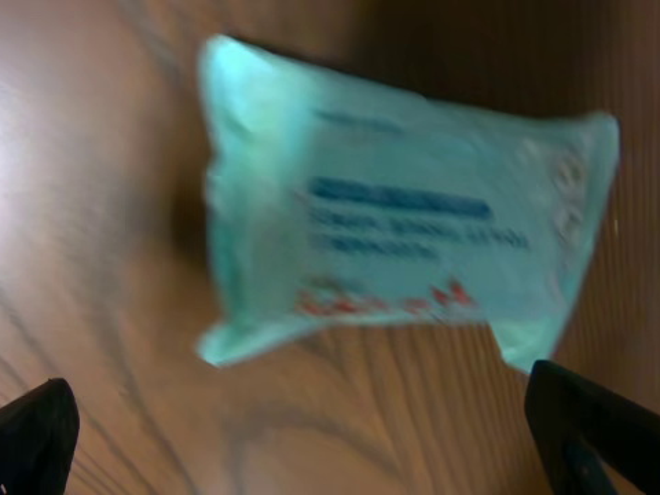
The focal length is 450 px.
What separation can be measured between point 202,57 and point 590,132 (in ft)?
0.45

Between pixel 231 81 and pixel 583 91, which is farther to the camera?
pixel 583 91

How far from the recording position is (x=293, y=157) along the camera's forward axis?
124 millimetres

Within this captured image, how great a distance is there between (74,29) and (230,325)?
96 mm

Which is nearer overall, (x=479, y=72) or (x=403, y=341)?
(x=479, y=72)

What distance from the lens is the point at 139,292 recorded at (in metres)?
0.14

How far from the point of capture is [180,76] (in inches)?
4.51

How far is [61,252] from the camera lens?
12.2 centimetres

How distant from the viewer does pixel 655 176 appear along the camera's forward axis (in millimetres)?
190

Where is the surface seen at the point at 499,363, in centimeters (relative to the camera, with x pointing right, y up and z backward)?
(7.6, -5.2, -20.7)

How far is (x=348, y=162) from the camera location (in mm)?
128

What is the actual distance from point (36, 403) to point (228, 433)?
0.11m

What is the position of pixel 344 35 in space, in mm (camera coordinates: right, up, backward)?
(4, 59, -125)

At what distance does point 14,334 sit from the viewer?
127mm

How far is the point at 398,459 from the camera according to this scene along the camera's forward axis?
21.3 centimetres

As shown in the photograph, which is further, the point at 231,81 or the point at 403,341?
the point at 403,341

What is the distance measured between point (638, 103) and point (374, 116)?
0.11m

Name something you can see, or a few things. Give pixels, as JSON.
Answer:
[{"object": "pale teal packet", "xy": [406, 226]}]
